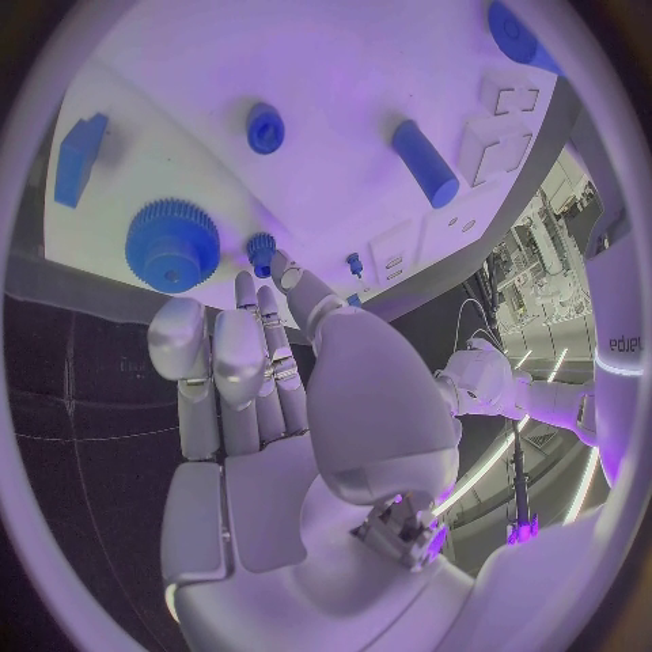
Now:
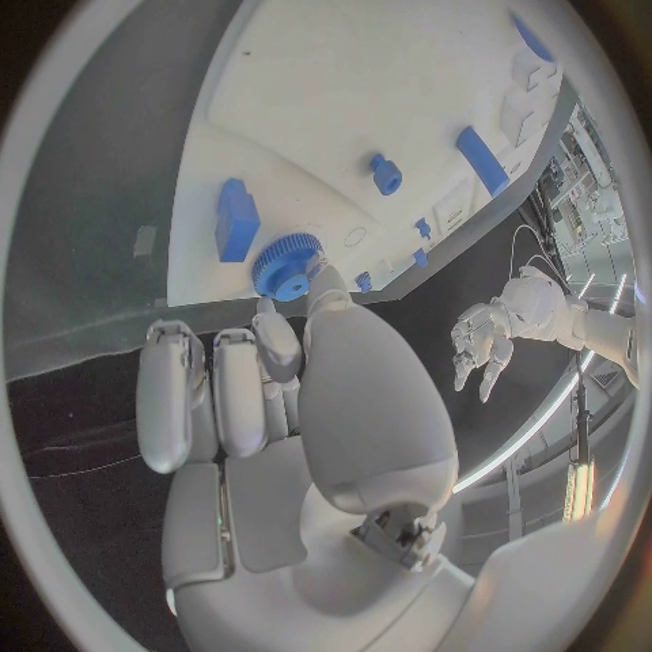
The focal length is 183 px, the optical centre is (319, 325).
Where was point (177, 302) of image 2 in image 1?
[56, 257]
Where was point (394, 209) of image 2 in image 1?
[306, 215]
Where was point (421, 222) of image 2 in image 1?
[353, 256]
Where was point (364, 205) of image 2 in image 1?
[256, 189]
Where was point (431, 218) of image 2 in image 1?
[366, 256]
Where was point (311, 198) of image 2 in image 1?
[190, 165]
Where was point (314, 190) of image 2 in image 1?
[192, 153]
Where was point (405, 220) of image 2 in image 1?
[331, 246]
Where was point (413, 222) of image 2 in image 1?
[344, 254]
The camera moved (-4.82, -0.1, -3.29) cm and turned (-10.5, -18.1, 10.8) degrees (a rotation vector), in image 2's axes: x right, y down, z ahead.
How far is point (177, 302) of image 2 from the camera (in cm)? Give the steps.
In image 1: (56, 257)
Lens distortion: too large to triangulate
Depth by eye ~ 11.8 cm
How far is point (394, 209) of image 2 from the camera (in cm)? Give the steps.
In image 1: (306, 215)
Lens distortion: too large to triangulate
Depth by eye ~ 12.9 cm
